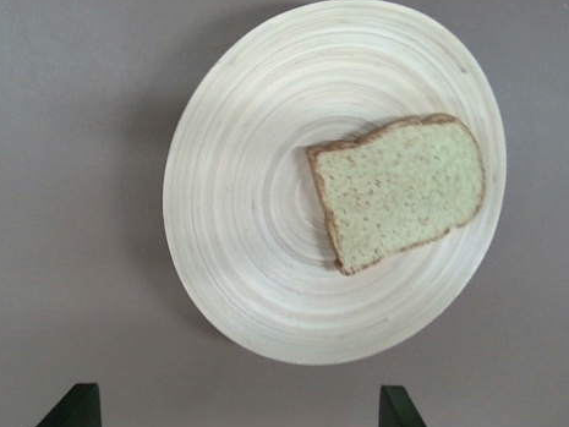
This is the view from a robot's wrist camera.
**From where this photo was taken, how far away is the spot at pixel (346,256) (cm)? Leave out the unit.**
41.6

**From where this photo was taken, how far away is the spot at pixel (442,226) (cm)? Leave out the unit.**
42.5

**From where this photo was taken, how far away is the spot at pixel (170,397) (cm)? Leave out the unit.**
42.6

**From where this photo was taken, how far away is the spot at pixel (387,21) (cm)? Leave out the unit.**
36.5

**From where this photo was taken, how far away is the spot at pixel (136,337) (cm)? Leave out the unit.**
40.3

